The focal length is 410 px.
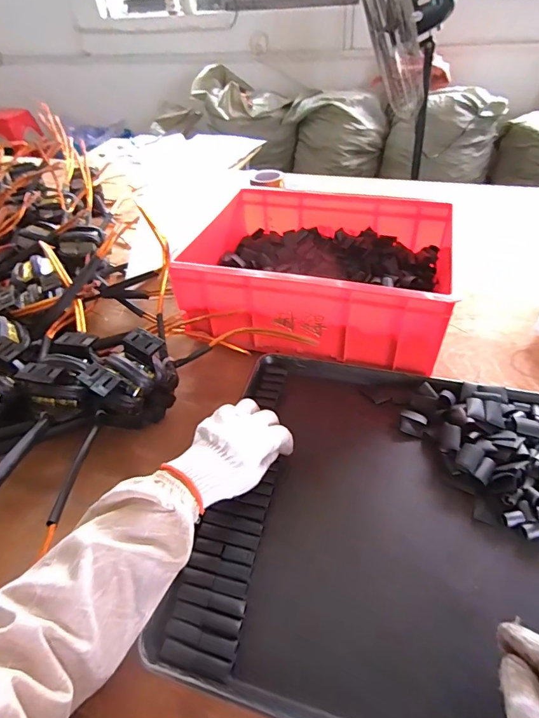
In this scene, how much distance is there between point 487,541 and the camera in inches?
16.86

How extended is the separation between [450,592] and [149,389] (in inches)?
15.38

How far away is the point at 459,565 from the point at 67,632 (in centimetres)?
35.7

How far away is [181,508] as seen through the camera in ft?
1.197

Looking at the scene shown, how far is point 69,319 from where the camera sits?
2.117 ft

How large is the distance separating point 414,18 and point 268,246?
1258 mm

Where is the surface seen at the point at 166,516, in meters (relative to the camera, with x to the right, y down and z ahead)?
(-0.091, 0.139, 0.368)

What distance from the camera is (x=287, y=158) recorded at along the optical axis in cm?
238.2

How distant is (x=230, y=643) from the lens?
0.370 meters

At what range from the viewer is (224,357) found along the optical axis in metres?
0.646

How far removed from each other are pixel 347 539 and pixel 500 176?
2373mm

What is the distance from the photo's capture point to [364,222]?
73.9 centimetres

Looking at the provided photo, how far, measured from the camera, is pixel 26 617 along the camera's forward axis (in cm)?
30.0

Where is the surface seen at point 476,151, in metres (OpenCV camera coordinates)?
(1.047, -1.053, 2.062)

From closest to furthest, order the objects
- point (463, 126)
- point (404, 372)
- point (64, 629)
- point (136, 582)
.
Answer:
point (64, 629), point (136, 582), point (404, 372), point (463, 126)

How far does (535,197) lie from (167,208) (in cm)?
88.8

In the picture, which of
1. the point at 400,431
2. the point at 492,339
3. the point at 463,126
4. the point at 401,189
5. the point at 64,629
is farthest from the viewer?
the point at 463,126

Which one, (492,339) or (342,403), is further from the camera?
(492,339)

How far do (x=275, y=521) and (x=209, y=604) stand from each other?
104mm

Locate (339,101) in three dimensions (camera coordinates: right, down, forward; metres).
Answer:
(0.360, -1.330, 2.094)

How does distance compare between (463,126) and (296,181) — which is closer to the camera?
(296,181)

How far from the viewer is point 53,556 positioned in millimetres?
347

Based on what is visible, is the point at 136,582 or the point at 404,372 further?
the point at 404,372
